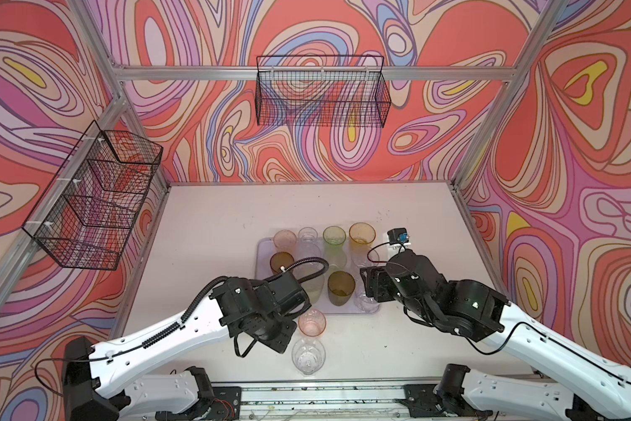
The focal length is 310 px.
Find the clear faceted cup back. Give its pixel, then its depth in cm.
(371, 306), 85.4 cm
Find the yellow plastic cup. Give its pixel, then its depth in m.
(360, 233), 1.025 m
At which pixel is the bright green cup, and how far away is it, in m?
(334, 236), 1.036 m
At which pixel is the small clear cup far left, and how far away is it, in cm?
(307, 236), 103.0 cm
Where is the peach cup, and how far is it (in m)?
(285, 240), 1.013 m
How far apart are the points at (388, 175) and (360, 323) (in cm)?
62.8
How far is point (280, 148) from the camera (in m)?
1.154
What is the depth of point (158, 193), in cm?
125.0
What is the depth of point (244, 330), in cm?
49.1
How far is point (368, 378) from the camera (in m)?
0.798
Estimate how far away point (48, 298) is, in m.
0.693
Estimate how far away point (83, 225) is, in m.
0.755
